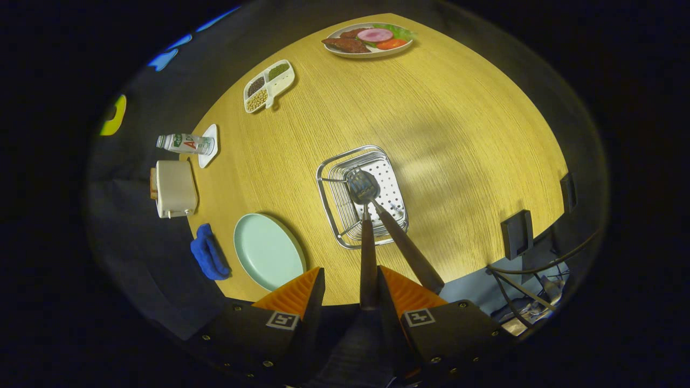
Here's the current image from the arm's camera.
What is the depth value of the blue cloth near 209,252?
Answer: I'd estimate 354 millimeters.
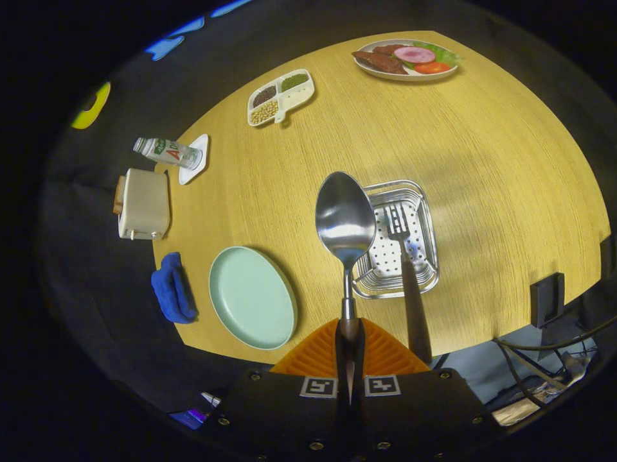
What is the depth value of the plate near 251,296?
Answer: I'd estimate 343 millimeters.
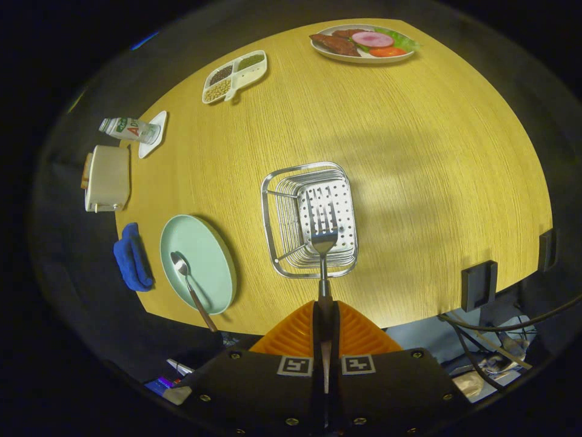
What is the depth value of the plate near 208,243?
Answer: I'd estimate 363 millimeters.
